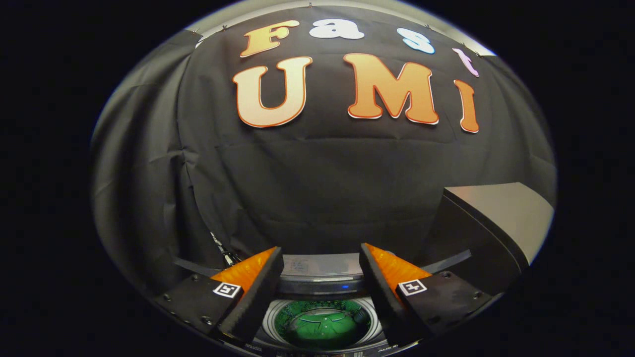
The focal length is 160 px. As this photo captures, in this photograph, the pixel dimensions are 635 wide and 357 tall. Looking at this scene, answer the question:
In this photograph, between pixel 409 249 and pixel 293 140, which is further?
pixel 409 249

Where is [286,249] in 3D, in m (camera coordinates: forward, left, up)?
(0.710, 0.176, -0.387)

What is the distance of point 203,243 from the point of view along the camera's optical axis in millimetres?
613

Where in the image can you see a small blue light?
(346, 286)

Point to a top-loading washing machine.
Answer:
(321, 285)

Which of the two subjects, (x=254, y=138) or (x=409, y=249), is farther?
(x=409, y=249)

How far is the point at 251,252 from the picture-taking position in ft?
2.386

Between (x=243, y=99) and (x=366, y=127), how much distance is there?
0.484 meters

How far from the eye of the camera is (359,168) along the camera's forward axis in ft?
1.821

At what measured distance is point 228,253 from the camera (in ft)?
2.303

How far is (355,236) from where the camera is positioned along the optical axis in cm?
65.3

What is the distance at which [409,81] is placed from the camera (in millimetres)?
411

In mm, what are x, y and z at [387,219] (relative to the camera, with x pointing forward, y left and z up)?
(615, -276, -185)

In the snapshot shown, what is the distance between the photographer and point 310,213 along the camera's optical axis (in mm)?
630

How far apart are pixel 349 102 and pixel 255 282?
56.8 centimetres

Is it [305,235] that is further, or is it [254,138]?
[305,235]

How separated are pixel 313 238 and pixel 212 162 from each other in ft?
1.970

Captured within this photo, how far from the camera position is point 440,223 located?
0.244m

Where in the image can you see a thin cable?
(220, 248)

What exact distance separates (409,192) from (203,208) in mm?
918
